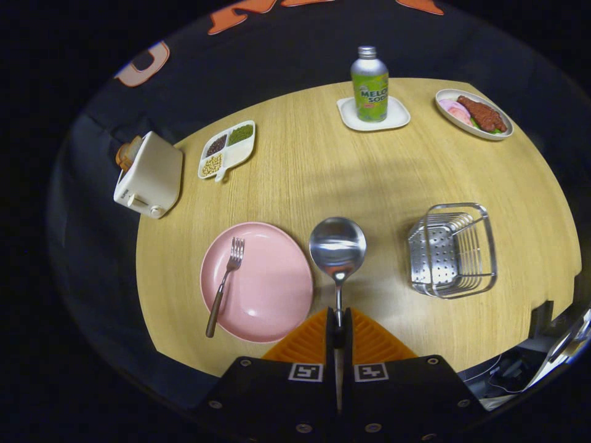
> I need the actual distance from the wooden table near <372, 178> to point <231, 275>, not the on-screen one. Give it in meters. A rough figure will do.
The distance is about 0.30 m.
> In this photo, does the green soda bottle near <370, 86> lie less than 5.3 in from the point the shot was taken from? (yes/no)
No.
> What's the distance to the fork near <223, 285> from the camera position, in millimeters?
Roughly 311 mm.
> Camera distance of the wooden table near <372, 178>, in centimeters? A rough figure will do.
Roughly 30 cm.
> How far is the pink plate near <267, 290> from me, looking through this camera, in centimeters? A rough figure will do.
Its depth is about 30 cm.
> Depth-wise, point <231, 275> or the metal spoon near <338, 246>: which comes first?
Going with the metal spoon near <338, 246>.
